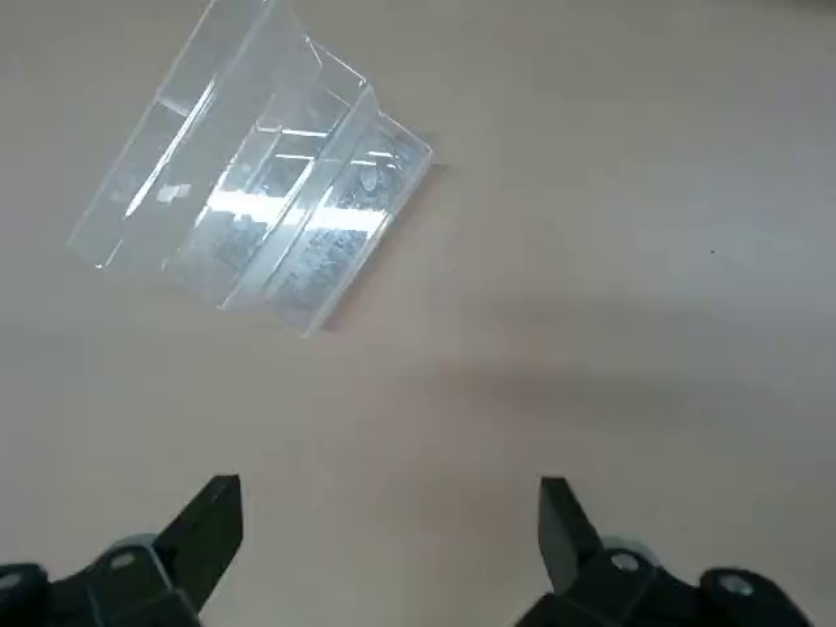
[request] Tell me the sideways offset of the empty holder at pixel (255, 221) relative to the end effector.
a: right 14.8 cm
b: left 14.8 cm
[reply] b
[request] Give the along-axis distance from the fingertip plane to the empty holder at pixel (255, 221).
a: 32.0 cm
b: 19.4 cm
c: 11.7 cm
[reply] a
